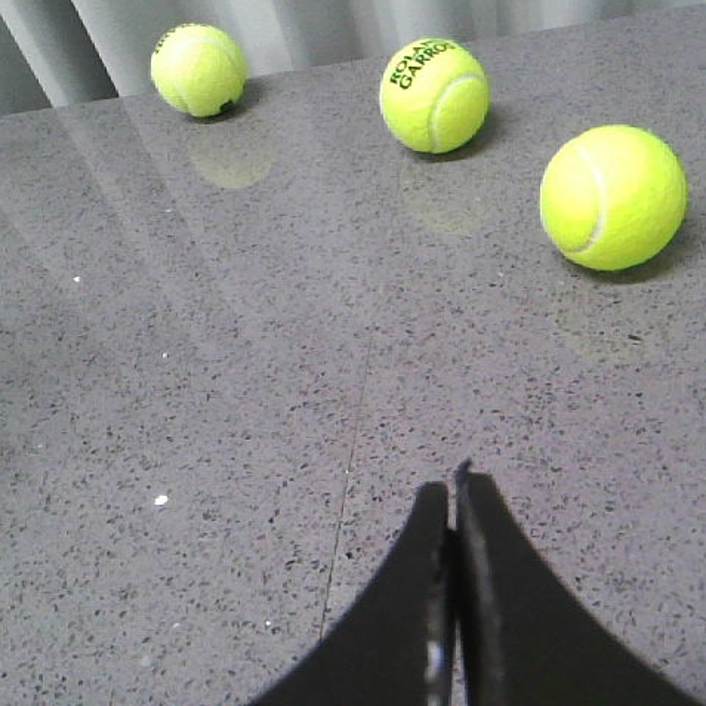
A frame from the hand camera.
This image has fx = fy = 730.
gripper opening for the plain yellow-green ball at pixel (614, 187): 6.6 cm
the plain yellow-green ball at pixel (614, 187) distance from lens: 31.8 cm
